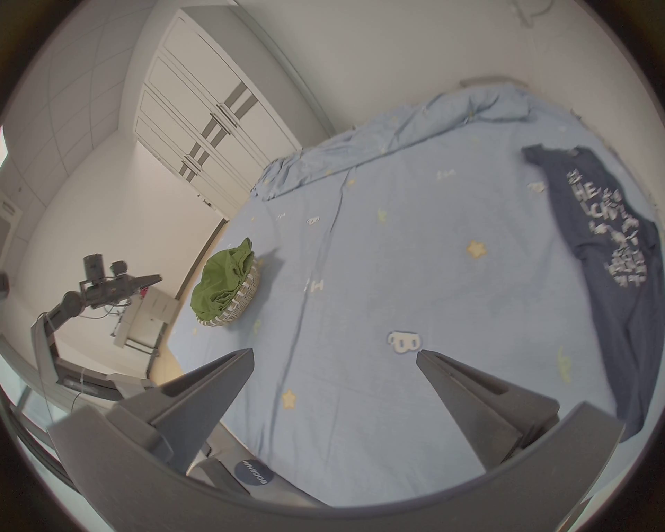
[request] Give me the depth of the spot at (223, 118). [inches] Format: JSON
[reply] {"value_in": 39.4}
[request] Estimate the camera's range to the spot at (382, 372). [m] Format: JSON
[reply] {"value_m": 0.240}
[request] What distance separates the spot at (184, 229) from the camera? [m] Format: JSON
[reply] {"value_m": 2.539}
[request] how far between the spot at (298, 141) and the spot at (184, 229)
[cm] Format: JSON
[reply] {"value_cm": 273.7}
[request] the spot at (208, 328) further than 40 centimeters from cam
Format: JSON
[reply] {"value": true}
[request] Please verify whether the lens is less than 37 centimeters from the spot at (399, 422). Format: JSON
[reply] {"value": true}
